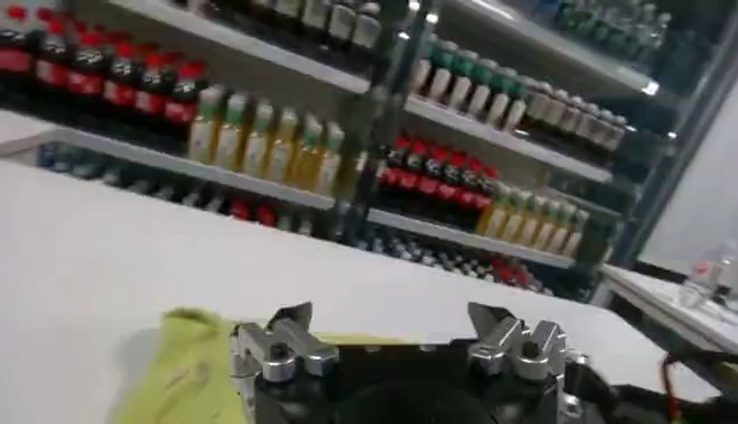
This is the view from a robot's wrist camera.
From the lens, the T-shirt located at (186, 370) is about 0.28 m away.
From the lens, pixel (502, 267) is about 1.48 m away.
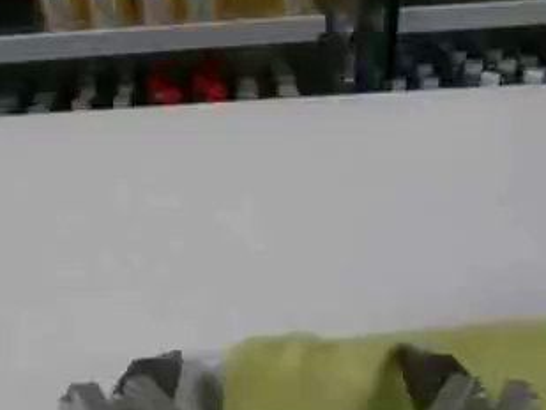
From the lens, the cloth located at (299, 377) is about 0.22 m away.
From the lens, pixel (486, 133) is about 0.40 m away.
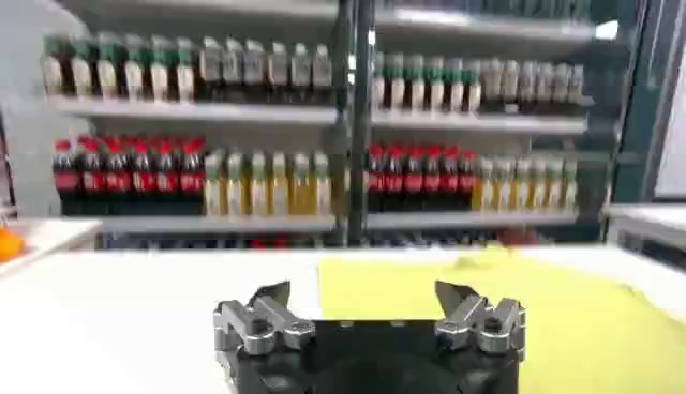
From the lens, pixel (334, 222) is about 1.21 m away.
From the lens, pixel (15, 134) is about 1.31 m away.
